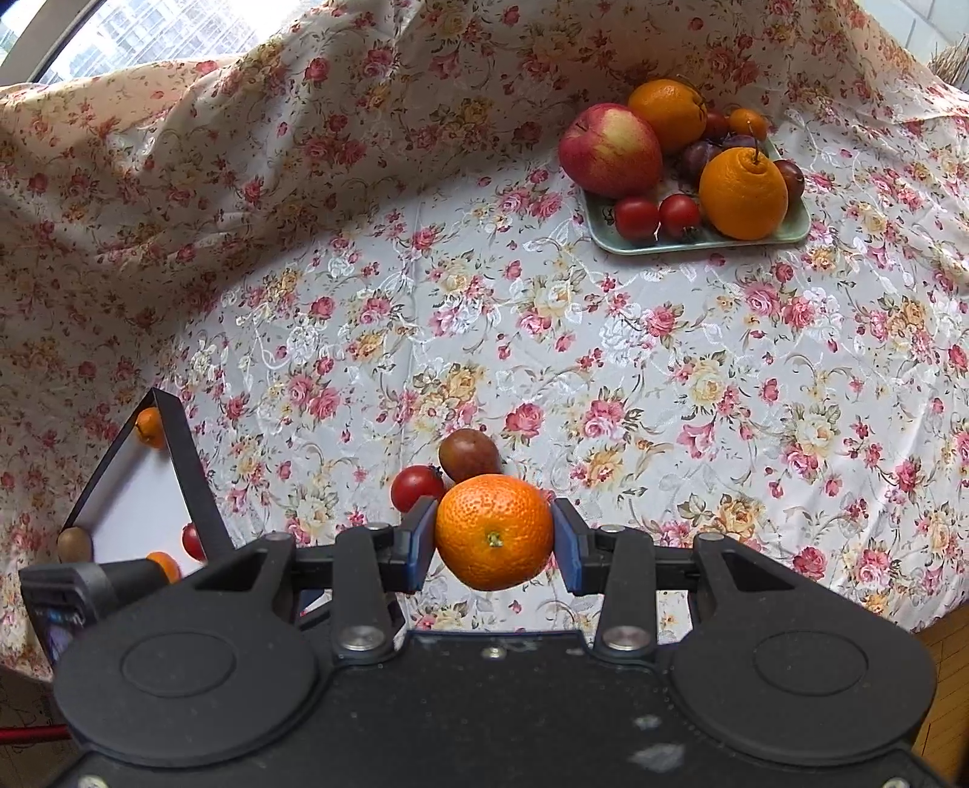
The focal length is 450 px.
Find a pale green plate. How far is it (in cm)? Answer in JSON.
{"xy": [694, 243], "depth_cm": 29.7}
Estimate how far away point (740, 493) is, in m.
0.251
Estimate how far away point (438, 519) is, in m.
0.127
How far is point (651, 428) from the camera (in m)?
0.277
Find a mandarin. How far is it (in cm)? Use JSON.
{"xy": [492, 532], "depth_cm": 11.9}
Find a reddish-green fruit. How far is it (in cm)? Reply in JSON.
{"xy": [470, 456], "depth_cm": 27.3}
